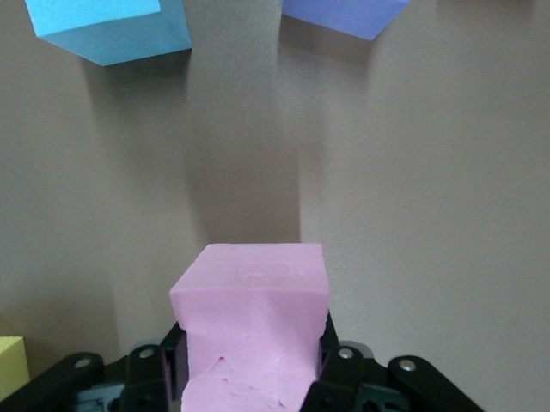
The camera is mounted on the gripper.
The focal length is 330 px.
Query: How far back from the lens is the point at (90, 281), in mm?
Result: 242 mm
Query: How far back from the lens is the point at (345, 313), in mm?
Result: 248 mm
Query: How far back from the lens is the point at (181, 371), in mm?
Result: 130 mm
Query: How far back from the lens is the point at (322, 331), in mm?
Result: 130 mm
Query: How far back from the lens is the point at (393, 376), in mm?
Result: 107 mm
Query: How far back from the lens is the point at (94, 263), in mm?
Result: 239 mm
